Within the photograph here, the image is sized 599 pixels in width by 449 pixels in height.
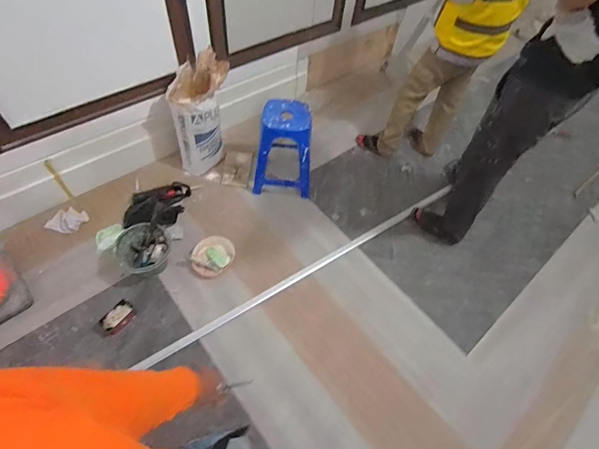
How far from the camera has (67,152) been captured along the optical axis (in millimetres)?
1745

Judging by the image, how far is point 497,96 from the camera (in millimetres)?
1278

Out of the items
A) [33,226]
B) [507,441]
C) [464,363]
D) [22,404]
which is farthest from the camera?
[33,226]

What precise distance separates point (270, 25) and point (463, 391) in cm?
220.4

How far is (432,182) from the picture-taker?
2.19m

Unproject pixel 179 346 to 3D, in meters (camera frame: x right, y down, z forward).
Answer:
(-0.523, 0.529, 1.499)

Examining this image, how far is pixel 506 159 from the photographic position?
142.9 cm

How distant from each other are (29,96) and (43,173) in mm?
395

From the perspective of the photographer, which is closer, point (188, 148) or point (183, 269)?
point (183, 269)

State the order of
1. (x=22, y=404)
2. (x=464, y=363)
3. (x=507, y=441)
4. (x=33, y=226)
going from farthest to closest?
1. (x=33, y=226)
2. (x=464, y=363)
3. (x=507, y=441)
4. (x=22, y=404)

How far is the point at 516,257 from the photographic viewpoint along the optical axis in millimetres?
1987

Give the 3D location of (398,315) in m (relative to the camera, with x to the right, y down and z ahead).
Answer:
(0.500, 0.460, 1.738)

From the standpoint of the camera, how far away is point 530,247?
1.96 m

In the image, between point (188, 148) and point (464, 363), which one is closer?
point (464, 363)

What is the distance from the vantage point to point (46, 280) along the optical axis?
1631 millimetres

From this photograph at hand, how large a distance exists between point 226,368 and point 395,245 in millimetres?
1059

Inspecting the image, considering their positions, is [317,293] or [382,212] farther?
[382,212]

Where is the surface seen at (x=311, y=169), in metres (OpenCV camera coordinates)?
(0.076, -0.339, 2.132)

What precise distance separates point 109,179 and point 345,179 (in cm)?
137.8

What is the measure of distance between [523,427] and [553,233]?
1.07m

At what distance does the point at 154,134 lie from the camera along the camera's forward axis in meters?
1.99

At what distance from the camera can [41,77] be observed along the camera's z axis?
59.87 inches

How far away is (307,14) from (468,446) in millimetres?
2441
